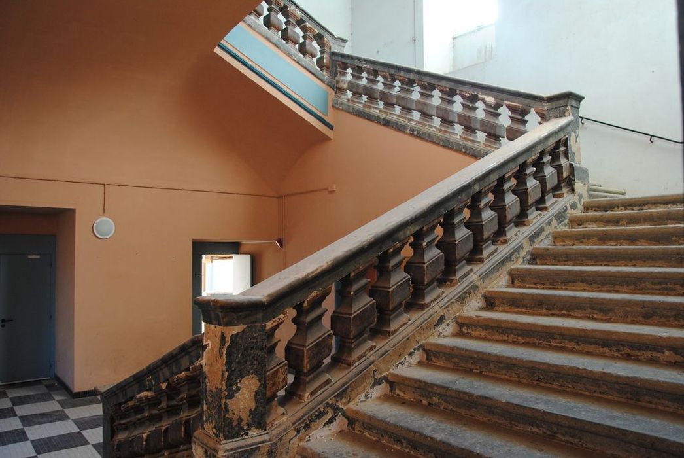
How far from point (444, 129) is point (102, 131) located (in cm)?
410

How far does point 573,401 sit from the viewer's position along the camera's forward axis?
75.7 inches

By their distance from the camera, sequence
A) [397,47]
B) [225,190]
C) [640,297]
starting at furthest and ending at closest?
[397,47] > [225,190] > [640,297]

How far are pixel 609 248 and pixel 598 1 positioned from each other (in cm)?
483

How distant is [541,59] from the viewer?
269 inches

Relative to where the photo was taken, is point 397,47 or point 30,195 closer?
point 30,195

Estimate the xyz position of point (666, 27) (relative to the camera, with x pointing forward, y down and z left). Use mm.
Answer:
(5762, -2392, -3842)

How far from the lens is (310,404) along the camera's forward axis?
2.11 meters

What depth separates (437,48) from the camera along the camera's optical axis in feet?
27.3

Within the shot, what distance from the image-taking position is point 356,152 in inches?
245

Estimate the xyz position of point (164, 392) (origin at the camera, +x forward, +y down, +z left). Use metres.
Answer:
(2.69, 0.90, 0.98)

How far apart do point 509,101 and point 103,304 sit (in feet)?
17.5

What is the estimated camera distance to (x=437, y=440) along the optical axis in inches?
73.6

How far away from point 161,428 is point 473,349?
1.70 meters

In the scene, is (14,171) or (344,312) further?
(14,171)

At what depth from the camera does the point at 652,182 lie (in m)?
5.82

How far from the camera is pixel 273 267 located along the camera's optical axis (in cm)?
780

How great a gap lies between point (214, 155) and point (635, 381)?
599 centimetres

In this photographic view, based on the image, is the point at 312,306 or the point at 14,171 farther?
the point at 14,171

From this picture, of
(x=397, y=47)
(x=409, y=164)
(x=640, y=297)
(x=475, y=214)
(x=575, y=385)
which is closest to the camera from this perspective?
(x=575, y=385)

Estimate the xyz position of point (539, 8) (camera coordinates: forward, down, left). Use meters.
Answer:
(6.87, -3.11, -2.80)

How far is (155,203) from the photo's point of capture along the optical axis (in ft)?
21.5

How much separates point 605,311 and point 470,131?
299cm
